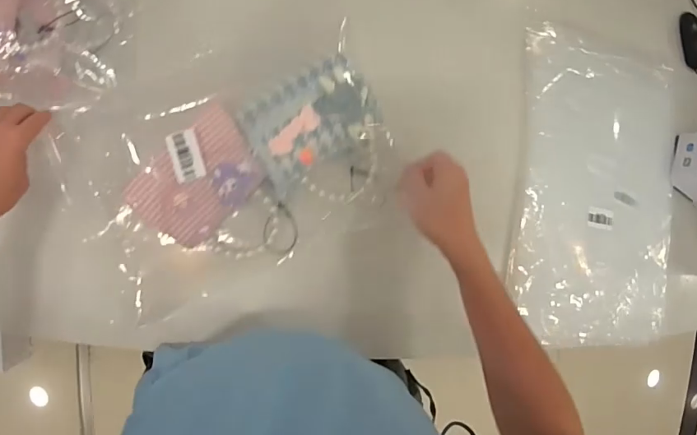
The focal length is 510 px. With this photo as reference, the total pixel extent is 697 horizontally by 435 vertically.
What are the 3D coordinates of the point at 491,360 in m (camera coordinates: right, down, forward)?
(0.142, 0.143, 0.477)

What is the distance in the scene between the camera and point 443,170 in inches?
21.85

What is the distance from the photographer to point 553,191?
2.198 ft

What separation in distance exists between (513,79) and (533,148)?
0.327 ft

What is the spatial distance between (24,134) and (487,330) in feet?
1.658

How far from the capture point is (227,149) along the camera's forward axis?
0.529m

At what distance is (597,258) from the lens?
0.679 meters

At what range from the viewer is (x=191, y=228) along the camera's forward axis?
0.531 meters

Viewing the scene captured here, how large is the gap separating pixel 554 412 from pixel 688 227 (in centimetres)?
53.0

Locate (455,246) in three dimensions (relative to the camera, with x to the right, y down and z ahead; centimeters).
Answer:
(11.0, 3.0, 51.5)

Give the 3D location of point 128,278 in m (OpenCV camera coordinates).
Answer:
(-0.258, 0.073, 0.553)

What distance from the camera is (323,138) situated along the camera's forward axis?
0.564 metres

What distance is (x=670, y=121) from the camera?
0.720 m

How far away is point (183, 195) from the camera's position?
51.6cm

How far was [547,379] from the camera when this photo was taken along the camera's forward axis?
42.9 centimetres

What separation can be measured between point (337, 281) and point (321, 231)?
63mm
